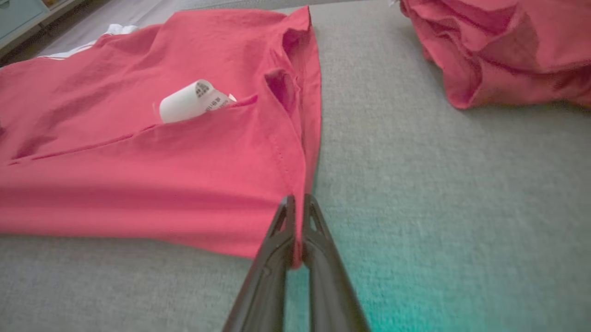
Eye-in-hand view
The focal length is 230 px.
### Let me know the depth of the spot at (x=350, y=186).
12.2 cm

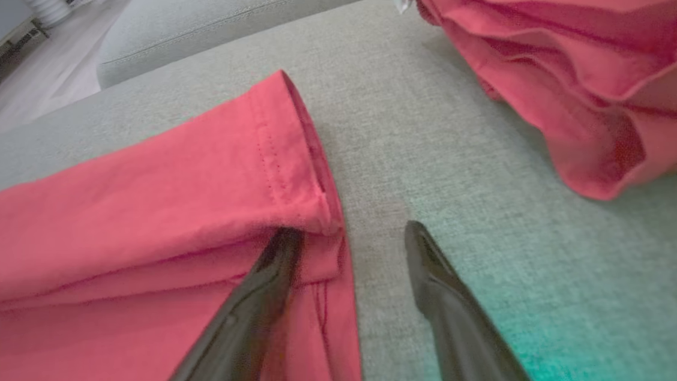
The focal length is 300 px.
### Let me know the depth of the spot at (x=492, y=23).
10.2 cm

